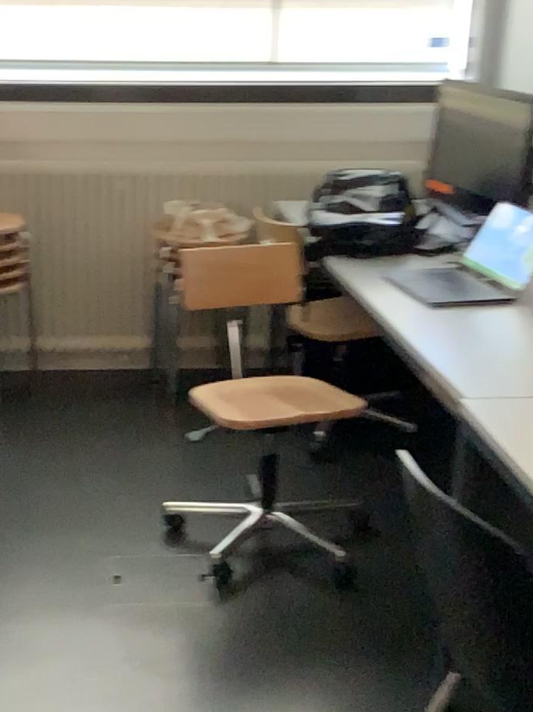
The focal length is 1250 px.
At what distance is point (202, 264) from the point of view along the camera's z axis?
3.61 m

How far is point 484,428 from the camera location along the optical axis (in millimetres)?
2459

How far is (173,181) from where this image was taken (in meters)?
4.81

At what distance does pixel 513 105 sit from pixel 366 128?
0.90 meters

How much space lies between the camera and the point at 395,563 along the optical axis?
3.48 metres

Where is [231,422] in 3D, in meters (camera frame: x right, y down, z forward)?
(-0.09, 0.18, 3.28)

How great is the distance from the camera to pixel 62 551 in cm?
345

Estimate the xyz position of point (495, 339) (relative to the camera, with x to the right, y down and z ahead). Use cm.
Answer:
(54, -4, 304)

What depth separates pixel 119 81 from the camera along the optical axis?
476 centimetres

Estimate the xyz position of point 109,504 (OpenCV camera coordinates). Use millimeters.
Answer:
(-480, 452, 3764)

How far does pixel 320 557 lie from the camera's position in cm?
345

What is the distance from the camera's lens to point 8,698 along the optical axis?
9.00 ft

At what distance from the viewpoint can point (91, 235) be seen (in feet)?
15.8
